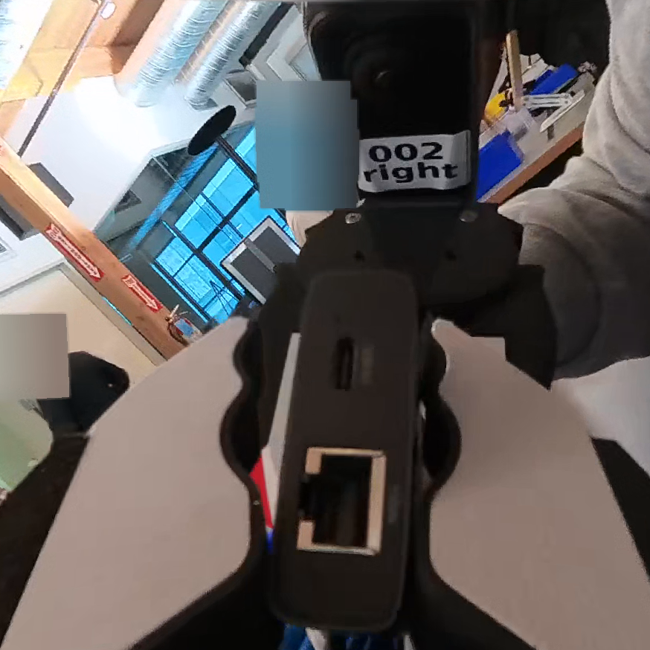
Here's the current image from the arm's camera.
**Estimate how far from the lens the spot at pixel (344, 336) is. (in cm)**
9.1 cm.

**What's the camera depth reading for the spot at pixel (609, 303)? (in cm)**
26.6 cm.

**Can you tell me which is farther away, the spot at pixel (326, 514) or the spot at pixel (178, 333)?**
The spot at pixel (178, 333).

